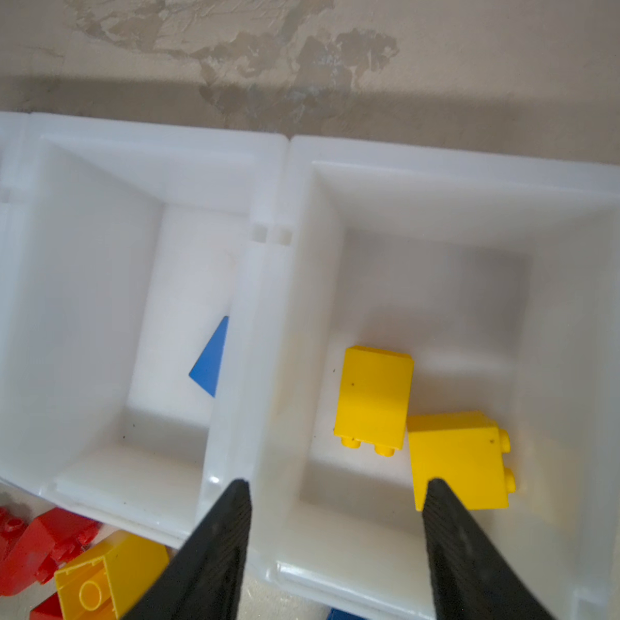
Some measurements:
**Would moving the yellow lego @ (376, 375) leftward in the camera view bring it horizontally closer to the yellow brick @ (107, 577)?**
yes

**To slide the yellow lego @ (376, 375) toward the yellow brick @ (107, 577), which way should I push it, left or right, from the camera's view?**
left

